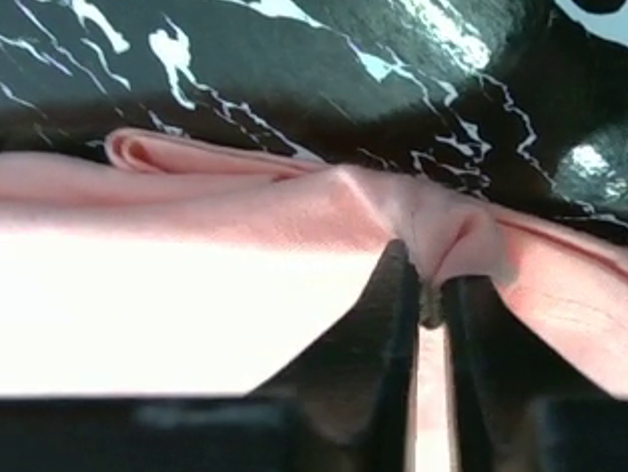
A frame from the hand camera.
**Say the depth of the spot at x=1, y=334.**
Around 26.9 cm

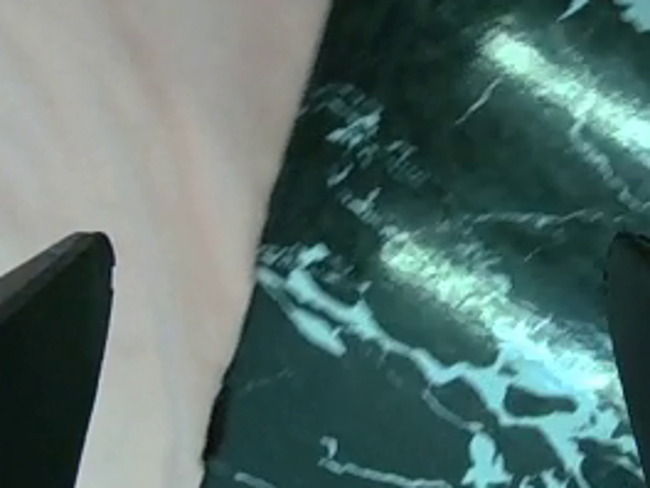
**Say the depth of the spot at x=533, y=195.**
Around 19.5 cm

